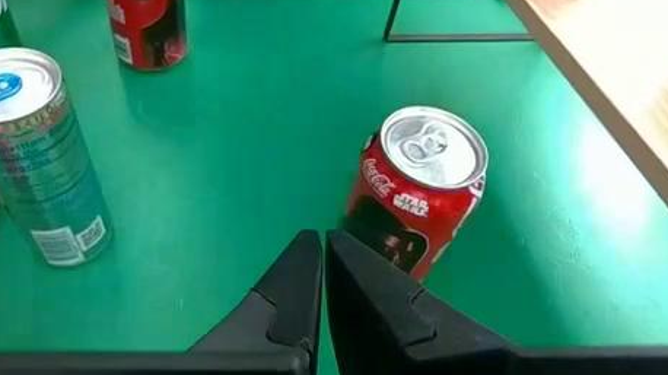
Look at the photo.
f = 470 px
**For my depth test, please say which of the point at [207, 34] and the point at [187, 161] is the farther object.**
The point at [207, 34] is the more distant one.

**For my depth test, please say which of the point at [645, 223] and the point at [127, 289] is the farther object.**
The point at [645, 223] is the more distant one.

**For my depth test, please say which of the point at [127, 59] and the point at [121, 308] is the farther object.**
The point at [127, 59] is the more distant one.

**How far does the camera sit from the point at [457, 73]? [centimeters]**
The camera is 49 cm from the point at [457, 73].

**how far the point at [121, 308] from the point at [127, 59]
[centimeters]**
roughly 23 cm

